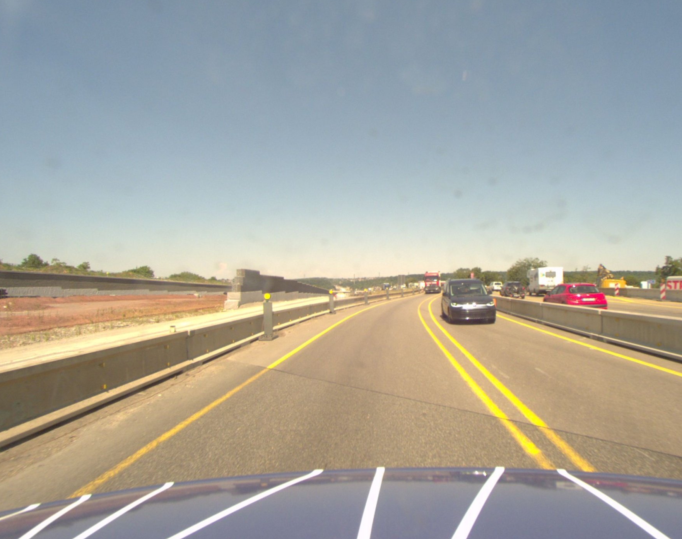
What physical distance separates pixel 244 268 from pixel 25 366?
38249 mm

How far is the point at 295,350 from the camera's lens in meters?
9.94

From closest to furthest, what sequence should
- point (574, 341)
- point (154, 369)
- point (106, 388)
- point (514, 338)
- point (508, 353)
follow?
point (106, 388) → point (154, 369) → point (508, 353) → point (574, 341) → point (514, 338)

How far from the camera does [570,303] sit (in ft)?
45.0

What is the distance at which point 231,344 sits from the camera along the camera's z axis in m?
9.63

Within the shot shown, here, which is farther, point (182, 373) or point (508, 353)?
point (508, 353)

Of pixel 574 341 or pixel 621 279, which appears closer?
pixel 574 341

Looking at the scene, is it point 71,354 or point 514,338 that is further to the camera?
point 71,354

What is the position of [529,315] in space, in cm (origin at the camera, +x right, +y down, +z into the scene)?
(767, 182, 1332)

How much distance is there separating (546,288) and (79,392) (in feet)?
117

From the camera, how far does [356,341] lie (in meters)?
11.0

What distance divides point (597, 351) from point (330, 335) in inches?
320

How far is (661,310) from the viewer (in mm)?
16574

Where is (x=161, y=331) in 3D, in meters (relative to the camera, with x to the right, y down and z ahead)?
(-8.43, 2.99, 17.88)

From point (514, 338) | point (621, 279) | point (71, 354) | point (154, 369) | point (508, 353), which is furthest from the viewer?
point (621, 279)

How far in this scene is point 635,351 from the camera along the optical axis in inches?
266

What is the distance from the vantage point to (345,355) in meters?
8.76

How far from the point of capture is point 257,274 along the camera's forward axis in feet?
173

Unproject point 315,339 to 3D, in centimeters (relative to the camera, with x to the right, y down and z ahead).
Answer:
(-78, 233, 1167)

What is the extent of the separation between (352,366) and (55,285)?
3314 inches

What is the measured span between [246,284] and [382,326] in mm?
35284

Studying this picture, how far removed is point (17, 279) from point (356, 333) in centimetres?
7533

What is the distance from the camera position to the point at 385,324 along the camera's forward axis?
15.7 meters
